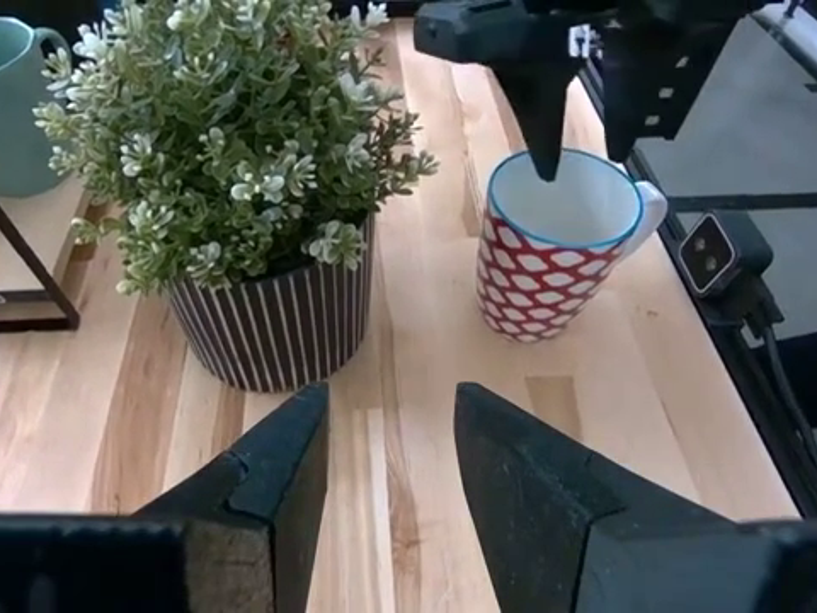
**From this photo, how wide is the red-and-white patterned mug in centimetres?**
11.5 cm

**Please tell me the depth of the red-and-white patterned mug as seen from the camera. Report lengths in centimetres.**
28.9 cm

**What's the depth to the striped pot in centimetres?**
29.5 cm

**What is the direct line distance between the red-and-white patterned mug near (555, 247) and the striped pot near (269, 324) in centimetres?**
15.6 cm

